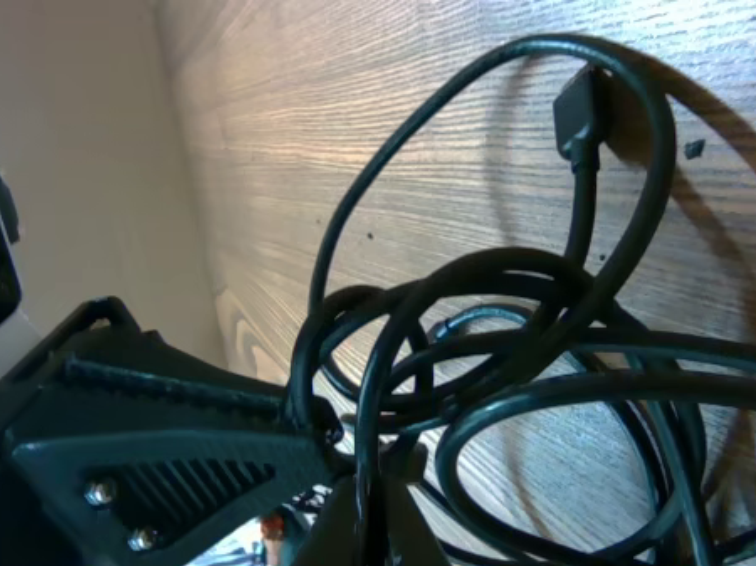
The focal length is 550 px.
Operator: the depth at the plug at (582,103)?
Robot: Around 14.4cm
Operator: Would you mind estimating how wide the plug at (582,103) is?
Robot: Around 1.5cm
